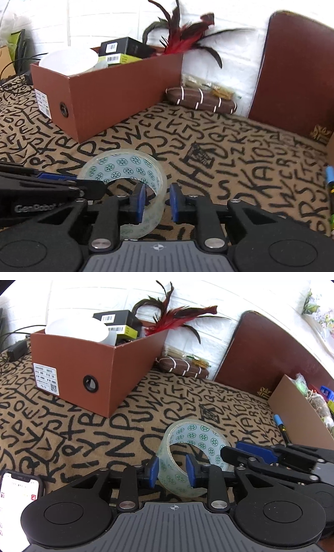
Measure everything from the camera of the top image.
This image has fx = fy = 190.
[INFO] the surface at [7, 48] depth from viewpoint: 0.582 m
[INFO] distance camera to the surface at [24, 204]: 0.071 m
[INFO] the surface at [135, 270] distance to camera: 0.043 m
[INFO] the surface at [151, 88] observed depth: 0.370 m
[INFO] the surface at [276, 133]-the surface at [117, 181] closer to camera: the surface at [117, 181]
[INFO] the surface at [279, 41] observed depth: 0.302 m
